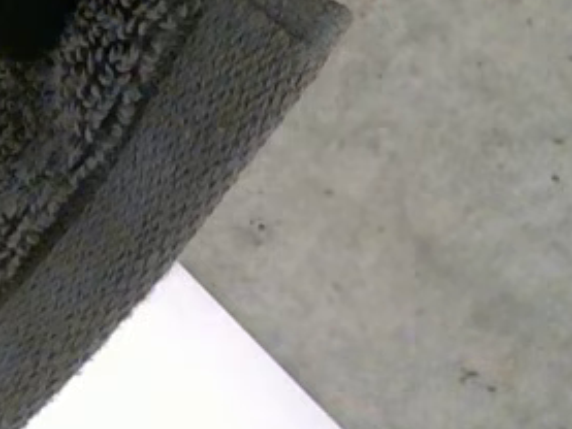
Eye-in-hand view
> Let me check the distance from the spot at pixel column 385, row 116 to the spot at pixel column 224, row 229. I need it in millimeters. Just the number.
171
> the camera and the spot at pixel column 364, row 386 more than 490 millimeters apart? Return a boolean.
True
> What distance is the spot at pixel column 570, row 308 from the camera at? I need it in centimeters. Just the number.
64.5
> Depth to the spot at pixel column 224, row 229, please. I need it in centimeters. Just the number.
72.8
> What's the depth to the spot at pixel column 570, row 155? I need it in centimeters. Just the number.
63.6
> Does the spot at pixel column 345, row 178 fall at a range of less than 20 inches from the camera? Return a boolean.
False
